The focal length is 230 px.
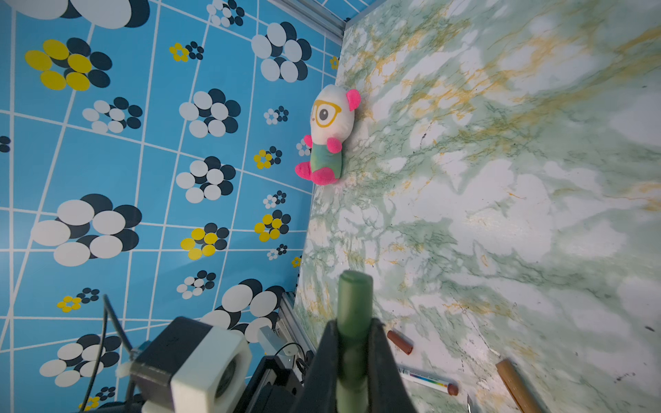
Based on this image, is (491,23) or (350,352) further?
(491,23)

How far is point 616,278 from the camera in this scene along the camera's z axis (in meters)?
0.175

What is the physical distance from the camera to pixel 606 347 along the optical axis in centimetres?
17.5

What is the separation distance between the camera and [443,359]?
27.8 cm

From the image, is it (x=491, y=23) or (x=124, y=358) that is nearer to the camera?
(x=491, y=23)

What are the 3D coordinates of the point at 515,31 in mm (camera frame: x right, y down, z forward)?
(182, -176, 254)

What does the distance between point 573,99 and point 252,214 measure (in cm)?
62.1

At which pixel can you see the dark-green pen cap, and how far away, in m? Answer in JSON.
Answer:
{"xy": [354, 304], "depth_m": 0.080}

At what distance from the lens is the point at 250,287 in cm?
64.9

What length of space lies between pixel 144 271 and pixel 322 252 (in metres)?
0.395

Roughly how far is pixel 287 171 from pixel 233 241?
22.3 cm

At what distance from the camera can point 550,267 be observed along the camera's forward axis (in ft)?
0.681

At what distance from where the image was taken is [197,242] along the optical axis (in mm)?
552

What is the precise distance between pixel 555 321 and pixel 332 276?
1.204ft

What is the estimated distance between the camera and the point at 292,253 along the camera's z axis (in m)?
0.698

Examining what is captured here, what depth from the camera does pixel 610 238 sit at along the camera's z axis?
0.589 ft

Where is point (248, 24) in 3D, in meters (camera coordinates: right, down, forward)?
(-0.231, -0.375, 0.522)

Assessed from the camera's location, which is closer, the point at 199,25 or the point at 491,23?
the point at 491,23
